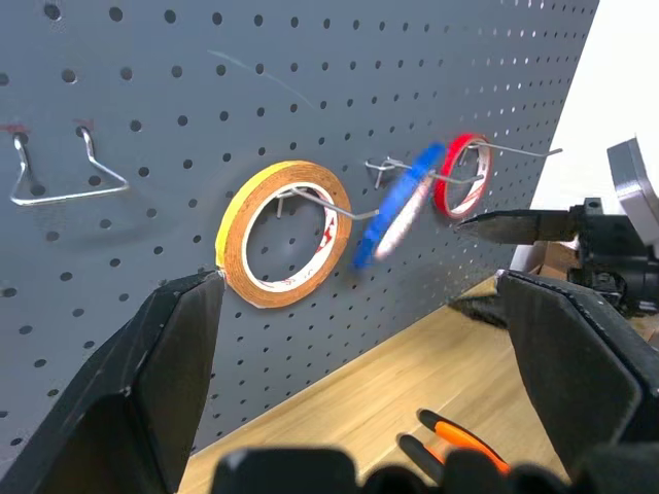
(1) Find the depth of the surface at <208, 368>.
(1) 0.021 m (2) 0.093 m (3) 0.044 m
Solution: 2
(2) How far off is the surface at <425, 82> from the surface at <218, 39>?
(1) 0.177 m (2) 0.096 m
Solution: 1
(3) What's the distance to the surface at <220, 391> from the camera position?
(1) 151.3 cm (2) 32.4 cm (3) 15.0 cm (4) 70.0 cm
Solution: 2
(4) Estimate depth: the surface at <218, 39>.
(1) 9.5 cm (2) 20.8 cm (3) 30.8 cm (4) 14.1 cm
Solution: 2
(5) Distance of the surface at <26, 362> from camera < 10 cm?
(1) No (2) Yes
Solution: 1
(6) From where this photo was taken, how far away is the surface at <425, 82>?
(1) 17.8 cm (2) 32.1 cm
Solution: 2
